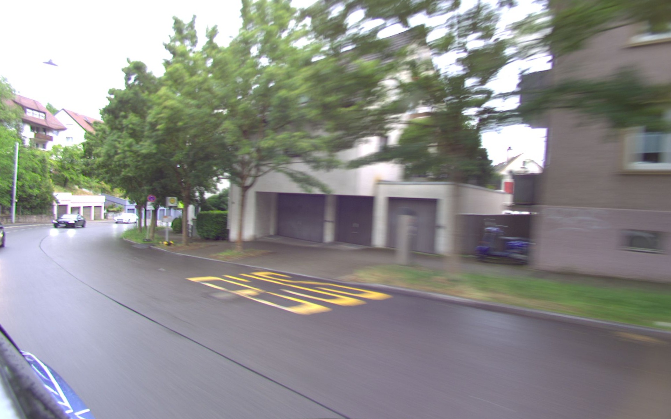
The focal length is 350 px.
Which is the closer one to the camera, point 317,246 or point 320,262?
point 320,262

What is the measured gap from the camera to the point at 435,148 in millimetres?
8950

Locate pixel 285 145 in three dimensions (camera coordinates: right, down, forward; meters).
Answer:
(-1.46, -1.97, 11.25)

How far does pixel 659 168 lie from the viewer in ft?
26.7

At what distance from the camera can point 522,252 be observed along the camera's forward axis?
10328 mm

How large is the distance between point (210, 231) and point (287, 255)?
9870 millimetres

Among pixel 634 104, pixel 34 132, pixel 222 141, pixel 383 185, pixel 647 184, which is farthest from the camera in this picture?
pixel 34 132

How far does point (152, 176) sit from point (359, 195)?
13.8 m

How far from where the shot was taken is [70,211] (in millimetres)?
54845

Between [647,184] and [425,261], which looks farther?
[425,261]

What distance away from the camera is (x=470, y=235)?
486 inches

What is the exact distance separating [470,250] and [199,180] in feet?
39.4

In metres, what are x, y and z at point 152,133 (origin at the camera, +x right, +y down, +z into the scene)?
(-7.30, -3.00, 14.33)

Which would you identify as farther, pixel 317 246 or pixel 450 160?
pixel 317 246

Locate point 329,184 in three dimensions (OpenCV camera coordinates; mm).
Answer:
(-25, -1031, 15320)

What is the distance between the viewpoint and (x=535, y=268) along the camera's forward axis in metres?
9.70

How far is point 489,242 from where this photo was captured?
11.0 m

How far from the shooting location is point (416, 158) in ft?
30.5

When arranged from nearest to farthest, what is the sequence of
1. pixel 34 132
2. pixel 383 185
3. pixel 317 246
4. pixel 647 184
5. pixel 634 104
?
1. pixel 634 104
2. pixel 647 184
3. pixel 383 185
4. pixel 317 246
5. pixel 34 132

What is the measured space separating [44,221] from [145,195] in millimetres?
30807

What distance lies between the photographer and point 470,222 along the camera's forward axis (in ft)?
40.5

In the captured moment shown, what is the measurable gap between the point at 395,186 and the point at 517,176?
4692 mm

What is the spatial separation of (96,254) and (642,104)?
18759 mm
